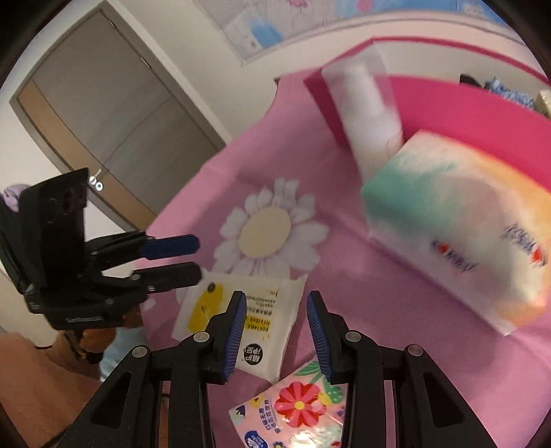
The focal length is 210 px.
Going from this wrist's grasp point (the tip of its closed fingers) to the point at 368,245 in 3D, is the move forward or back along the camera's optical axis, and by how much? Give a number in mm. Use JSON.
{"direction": "forward", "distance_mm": 19}

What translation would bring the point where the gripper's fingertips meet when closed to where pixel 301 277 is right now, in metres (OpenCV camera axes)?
(0.016, -0.011, 0.021)

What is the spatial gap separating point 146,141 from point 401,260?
1382mm

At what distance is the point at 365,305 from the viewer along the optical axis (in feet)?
0.415

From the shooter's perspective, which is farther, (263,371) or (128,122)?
(128,122)

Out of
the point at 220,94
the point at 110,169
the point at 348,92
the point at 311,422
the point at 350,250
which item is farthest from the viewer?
the point at 110,169

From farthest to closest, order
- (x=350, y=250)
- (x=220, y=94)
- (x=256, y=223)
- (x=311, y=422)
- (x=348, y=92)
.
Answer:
1. (x=220, y=94)
2. (x=256, y=223)
3. (x=350, y=250)
4. (x=348, y=92)
5. (x=311, y=422)

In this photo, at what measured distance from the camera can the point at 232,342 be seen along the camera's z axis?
0.081m

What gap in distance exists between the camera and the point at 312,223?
0.617 feet

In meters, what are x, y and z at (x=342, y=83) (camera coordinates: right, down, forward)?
(0.041, -0.101, 0.103)

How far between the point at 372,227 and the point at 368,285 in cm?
3.9

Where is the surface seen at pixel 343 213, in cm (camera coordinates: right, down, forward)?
(5.6, -2.4, 17.2)

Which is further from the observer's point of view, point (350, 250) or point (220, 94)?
point (220, 94)

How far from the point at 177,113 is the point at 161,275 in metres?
1.313

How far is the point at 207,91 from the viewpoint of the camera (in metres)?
0.910

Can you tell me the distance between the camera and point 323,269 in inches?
6.19

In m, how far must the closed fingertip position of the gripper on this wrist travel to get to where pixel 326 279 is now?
0.042

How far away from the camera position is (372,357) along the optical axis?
0.065 meters

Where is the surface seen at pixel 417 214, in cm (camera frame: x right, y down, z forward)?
(6.8, -1.3, 8.7)

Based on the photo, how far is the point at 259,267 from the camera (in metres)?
0.189

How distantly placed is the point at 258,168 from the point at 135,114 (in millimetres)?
1195

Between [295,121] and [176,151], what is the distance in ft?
3.588

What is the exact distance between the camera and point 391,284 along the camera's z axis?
124 mm

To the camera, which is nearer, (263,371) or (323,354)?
(323,354)

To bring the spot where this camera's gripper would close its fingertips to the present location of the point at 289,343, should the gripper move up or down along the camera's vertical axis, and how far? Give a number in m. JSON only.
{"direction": "down", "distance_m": 0.034}

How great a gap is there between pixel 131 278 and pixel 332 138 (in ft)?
0.883

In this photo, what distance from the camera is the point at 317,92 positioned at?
0.173 m
